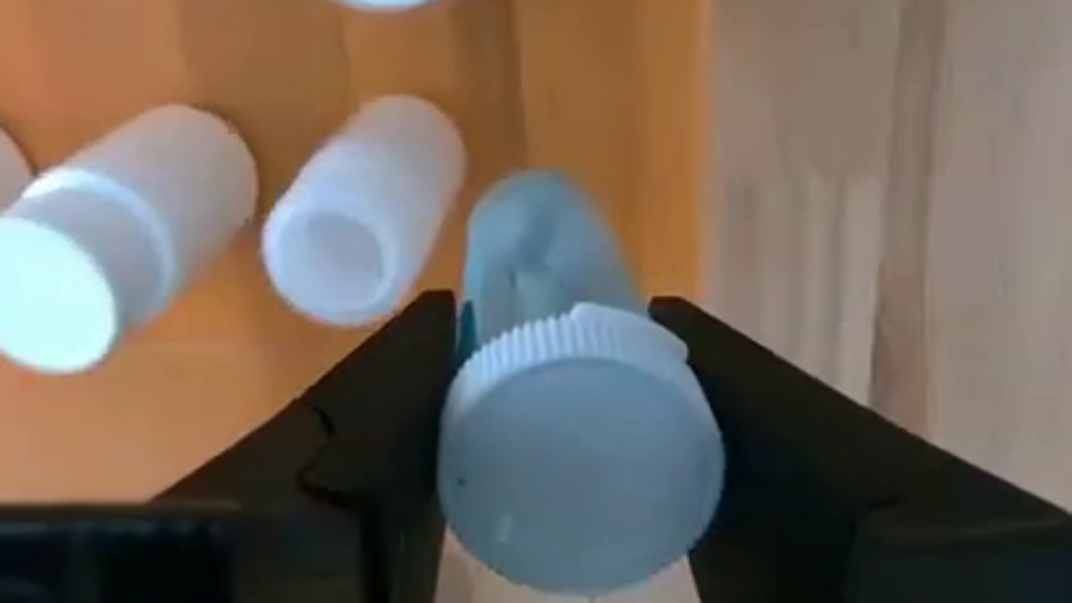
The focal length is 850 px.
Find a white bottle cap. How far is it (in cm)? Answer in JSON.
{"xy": [580, 447], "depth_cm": 7.7}
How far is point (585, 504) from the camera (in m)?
0.078
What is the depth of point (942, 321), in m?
0.227
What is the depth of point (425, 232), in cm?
18.6
